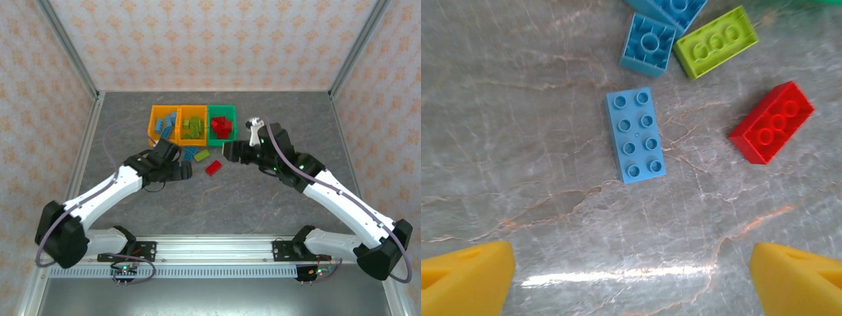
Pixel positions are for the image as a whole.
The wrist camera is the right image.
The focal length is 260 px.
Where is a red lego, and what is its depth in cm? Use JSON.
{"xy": [771, 122], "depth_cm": 20.0}
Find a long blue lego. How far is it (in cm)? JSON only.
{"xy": [635, 134], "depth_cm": 18.0}
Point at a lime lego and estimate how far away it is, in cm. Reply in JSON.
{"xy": [717, 40], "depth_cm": 20.3}
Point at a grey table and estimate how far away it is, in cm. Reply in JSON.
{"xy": [519, 92], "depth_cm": 18.2}
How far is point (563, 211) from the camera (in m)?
0.19
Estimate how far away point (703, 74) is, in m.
0.21
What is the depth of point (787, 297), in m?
0.07
